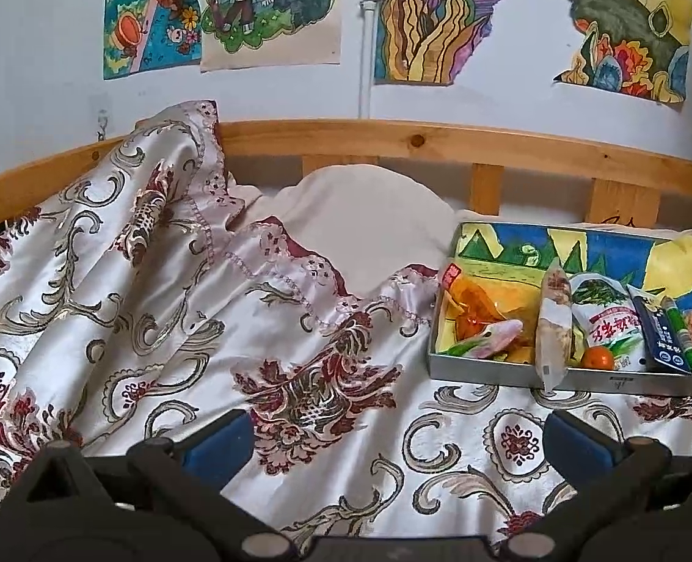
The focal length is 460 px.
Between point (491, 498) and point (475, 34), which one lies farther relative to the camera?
point (475, 34)

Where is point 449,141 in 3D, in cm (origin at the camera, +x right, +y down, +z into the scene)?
(14.8, -20.6, 62.8)

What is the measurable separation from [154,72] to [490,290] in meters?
0.721

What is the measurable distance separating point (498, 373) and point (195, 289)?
322mm

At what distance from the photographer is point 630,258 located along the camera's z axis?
51.0 centimetres

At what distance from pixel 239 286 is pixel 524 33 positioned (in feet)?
1.852

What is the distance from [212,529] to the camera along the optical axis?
0.207ft

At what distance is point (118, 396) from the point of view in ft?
1.167

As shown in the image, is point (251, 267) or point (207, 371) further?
point (251, 267)

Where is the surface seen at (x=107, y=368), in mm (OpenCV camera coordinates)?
(-223, 76, 373)

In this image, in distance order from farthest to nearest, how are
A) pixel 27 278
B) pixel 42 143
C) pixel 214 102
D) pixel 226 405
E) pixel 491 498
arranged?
1. pixel 42 143
2. pixel 214 102
3. pixel 27 278
4. pixel 226 405
5. pixel 491 498

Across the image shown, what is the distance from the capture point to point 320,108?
716mm

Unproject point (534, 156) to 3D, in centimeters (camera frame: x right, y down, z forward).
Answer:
(27.0, -18.6, 60.5)

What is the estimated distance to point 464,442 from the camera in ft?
1.086

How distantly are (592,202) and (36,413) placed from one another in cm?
72.1

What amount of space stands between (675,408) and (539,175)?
0.418 m

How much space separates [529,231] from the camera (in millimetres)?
564

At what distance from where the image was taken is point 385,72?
2.200 ft

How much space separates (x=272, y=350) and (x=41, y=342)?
212 millimetres

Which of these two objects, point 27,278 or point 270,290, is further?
point 270,290

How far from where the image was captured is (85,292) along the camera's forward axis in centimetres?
33.8

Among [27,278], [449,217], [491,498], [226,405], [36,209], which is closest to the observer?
[491,498]

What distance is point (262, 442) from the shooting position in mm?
329
